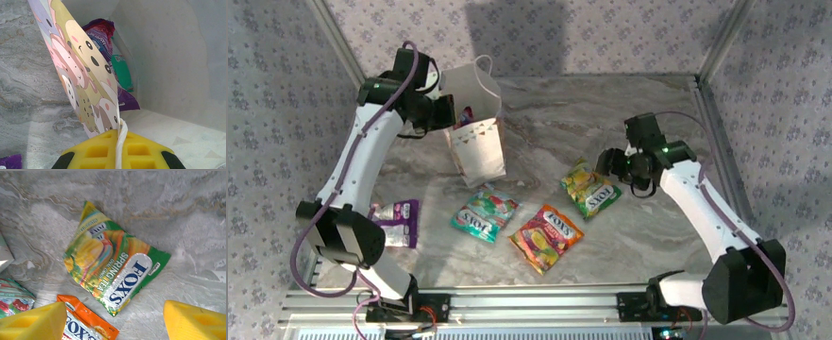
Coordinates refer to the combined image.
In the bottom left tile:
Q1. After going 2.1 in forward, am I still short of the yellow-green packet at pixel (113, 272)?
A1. yes

